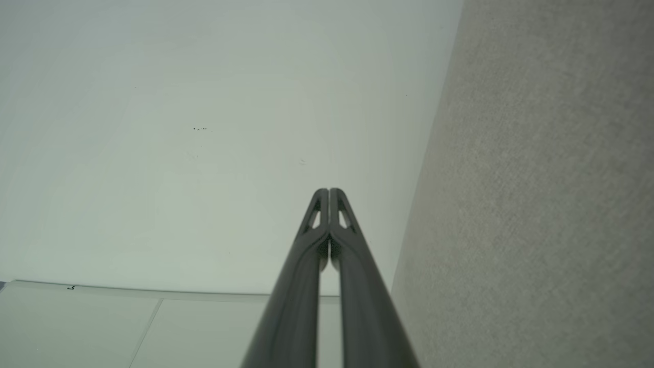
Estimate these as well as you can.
Estimate depth: the surface at (147, 270). (Unit: cm) Format: JSON
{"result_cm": 100.0}

Along the viewing direction, how far away is the surface at (352, 187) (cm)? Format: JSON
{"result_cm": 69.5}

Measure how far the surface at (433, 64) and the surface at (173, 139) are from each other. (Unit: cm) Format: JSON
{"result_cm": 64.0}

Tell me the distance from the camera to the surface at (421, 346). (Unit: cm) Format: JSON
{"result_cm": 37.1}

